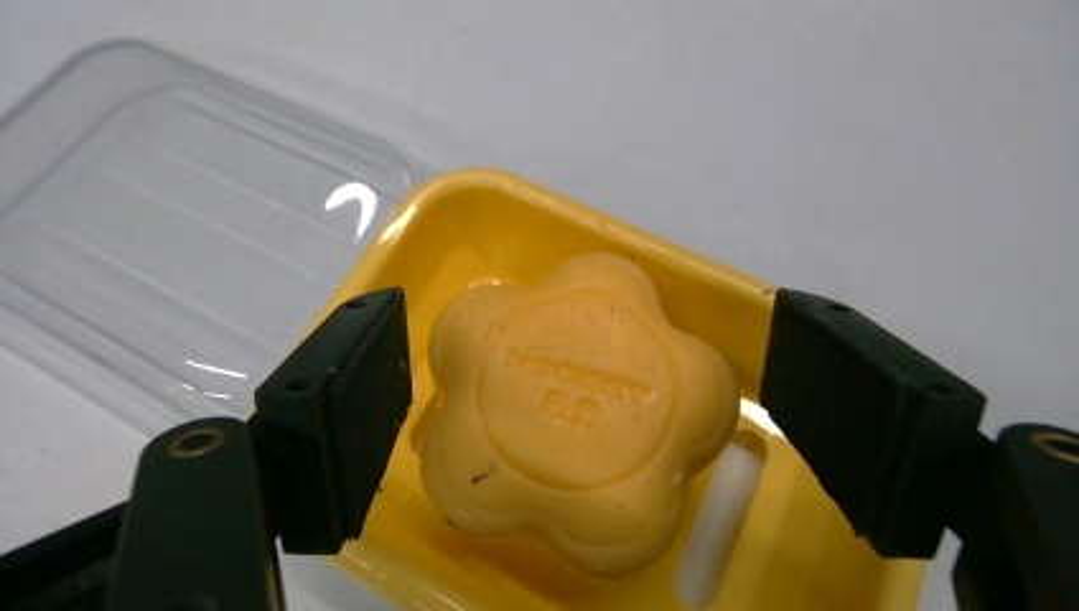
**Exceeds 3.4 centimetres in width: the soap?**
yes

**Please determine how far apart the yellow dish seen at (482, 230) and the soap seen at (581, 418) are. Tell me briefly.**
They're about 6.3 centimetres apart.

**What's the camera's distance to the yellow dish seen at (482, 230)? Tell me briefly.**
14.4 centimetres, roughly.

